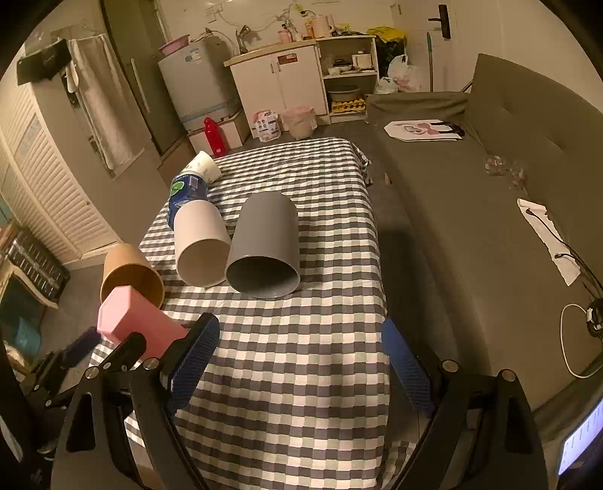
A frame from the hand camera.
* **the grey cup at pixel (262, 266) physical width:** 6.4 cm.
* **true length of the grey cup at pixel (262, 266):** 11.4 cm.
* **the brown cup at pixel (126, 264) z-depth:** 20.6 cm.
